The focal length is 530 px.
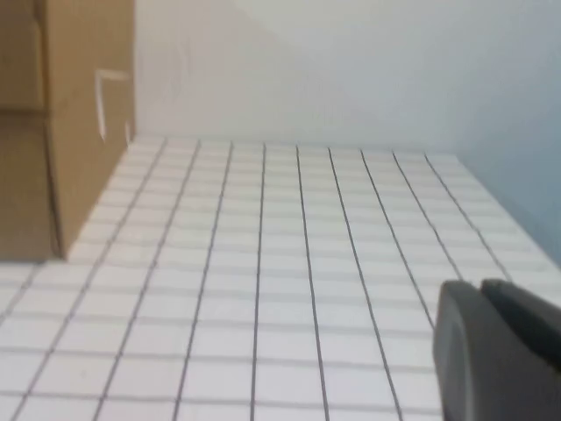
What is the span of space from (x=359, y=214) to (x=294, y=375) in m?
0.26

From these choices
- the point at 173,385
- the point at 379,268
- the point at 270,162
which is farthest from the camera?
the point at 270,162

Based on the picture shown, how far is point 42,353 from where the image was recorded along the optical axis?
36.3 cm

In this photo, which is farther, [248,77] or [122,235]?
[248,77]

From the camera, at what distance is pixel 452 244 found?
539mm

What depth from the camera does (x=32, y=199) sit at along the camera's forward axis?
42.7cm

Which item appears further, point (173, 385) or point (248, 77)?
point (248, 77)

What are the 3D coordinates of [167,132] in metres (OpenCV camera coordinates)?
(-0.149, -0.119, 0.748)

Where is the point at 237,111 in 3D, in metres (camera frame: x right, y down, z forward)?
(-0.051, -0.146, 0.737)

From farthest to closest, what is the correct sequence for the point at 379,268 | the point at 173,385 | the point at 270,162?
the point at 270,162 → the point at 379,268 → the point at 173,385

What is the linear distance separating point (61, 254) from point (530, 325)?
42.9 centimetres

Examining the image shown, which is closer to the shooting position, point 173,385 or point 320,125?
point 173,385

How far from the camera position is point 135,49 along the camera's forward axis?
2.265ft

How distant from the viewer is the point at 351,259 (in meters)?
0.50

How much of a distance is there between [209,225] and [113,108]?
0.18 meters

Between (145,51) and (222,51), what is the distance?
0.10 meters

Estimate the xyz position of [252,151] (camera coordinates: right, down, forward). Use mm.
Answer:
(-29, -89, 719)

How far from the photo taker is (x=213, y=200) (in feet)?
1.91

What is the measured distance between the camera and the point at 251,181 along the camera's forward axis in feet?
2.08

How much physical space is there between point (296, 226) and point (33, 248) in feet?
0.81

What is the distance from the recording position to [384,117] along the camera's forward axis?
745 millimetres

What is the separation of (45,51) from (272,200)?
0.29m

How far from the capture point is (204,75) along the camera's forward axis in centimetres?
71.2
